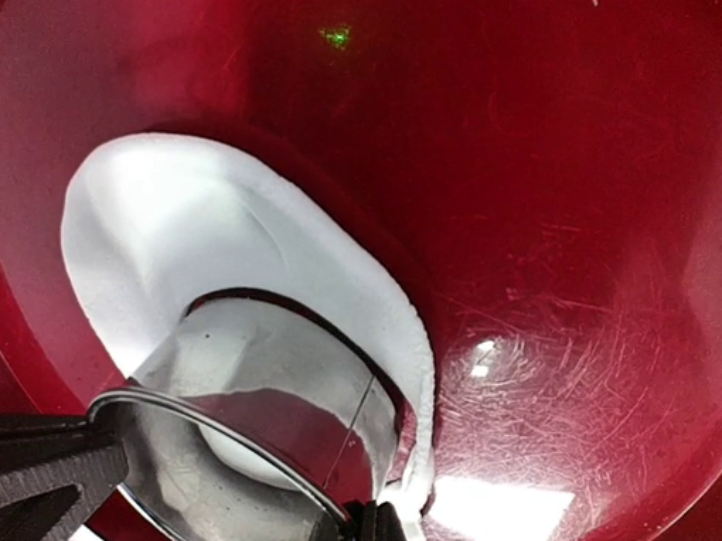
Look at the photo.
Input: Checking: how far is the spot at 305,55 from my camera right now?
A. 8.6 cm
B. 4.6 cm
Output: A
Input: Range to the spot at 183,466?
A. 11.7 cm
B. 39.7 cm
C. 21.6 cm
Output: A
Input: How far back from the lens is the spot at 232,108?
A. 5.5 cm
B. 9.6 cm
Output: B
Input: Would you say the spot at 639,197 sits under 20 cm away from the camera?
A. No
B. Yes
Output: B
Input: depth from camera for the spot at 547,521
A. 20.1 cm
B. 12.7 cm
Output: B
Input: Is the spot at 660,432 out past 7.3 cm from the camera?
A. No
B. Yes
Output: B
